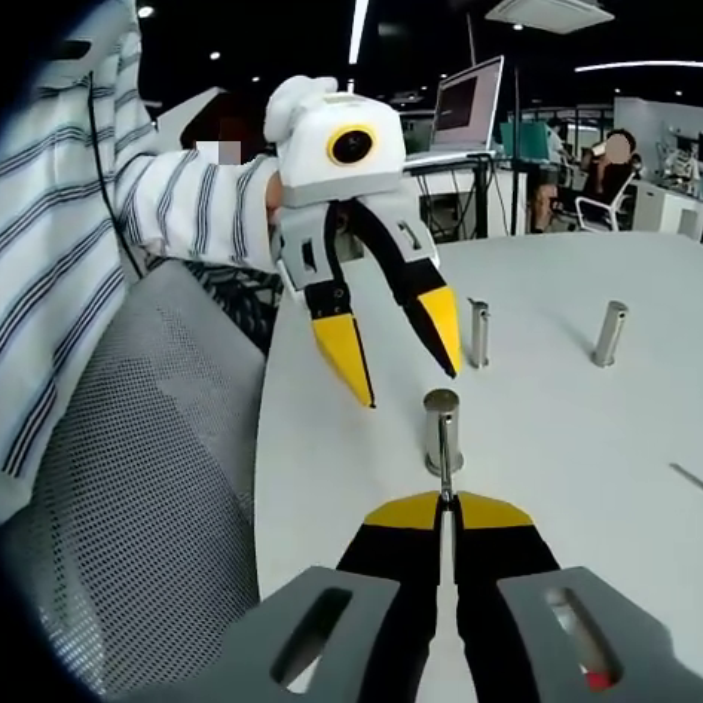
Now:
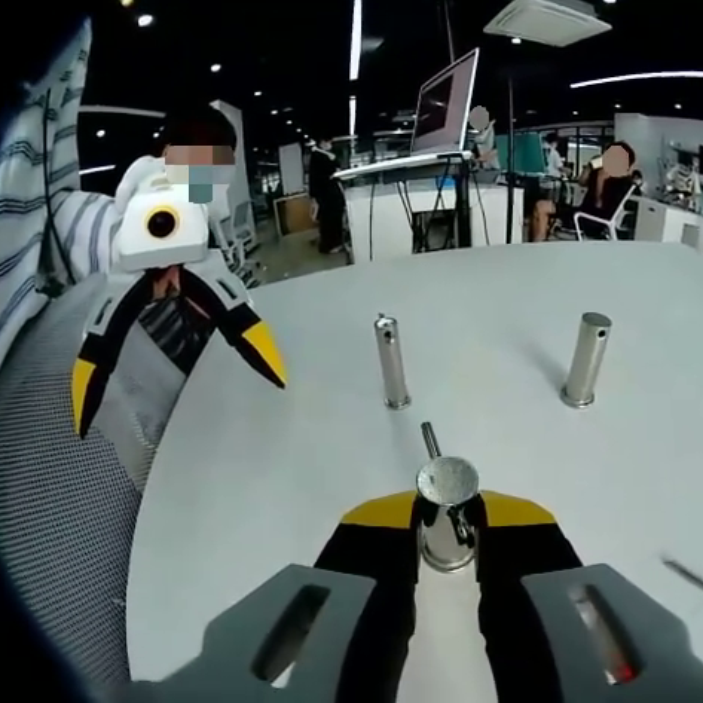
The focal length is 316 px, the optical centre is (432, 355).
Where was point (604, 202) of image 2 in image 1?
[604, 188]
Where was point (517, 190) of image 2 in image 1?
[521, 175]
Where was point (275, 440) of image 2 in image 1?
[386, 398]
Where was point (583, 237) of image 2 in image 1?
[584, 220]
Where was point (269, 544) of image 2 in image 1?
[408, 474]
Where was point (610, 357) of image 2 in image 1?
[626, 331]
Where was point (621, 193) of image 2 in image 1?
[622, 180]
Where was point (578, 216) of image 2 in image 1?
[580, 200]
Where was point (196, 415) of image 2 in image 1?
[295, 386]
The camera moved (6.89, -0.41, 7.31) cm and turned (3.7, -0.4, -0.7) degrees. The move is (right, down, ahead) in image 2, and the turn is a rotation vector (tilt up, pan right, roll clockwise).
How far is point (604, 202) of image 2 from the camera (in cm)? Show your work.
In image 1: (604, 188)
Lens distortion: too large to triangulate
Depth ≈ 183.2 cm
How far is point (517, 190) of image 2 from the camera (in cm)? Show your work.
In image 1: (521, 175)
Lens distortion: too large to triangulate
Depth ≈ 181.6 cm
